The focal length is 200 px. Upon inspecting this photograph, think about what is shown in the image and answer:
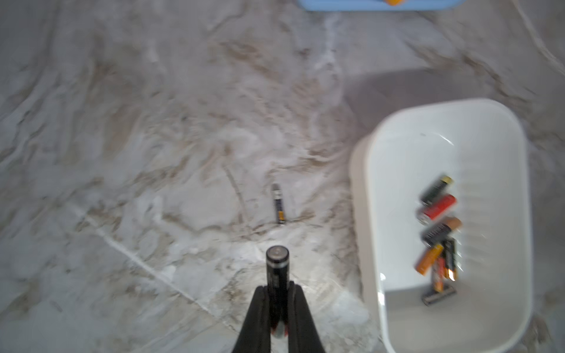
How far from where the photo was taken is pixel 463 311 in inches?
9.72

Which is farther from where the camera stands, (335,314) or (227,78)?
(335,314)

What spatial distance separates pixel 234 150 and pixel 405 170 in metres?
0.211

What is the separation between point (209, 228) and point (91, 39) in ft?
0.752

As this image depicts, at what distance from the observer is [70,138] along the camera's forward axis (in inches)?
8.55

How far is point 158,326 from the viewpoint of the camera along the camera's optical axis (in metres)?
0.239

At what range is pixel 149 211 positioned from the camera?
0.229m

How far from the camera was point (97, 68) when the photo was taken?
0.214 meters

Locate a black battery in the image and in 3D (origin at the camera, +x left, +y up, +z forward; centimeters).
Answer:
(276, 269), at (0.1, -3.5, 8.7)

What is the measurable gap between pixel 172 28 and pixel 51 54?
128 millimetres

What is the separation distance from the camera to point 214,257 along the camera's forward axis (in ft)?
0.781

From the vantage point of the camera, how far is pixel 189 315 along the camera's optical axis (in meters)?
0.241

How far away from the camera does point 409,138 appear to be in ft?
0.799

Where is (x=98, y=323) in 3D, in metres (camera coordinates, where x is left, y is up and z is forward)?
(0.214, -0.154, 0.233)

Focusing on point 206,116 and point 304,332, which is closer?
point 304,332

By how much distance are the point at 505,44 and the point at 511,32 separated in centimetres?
1.5

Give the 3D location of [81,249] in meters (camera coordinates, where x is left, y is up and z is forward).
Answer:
(0.226, -0.069, 0.226)

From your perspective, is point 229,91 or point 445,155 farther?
point 445,155
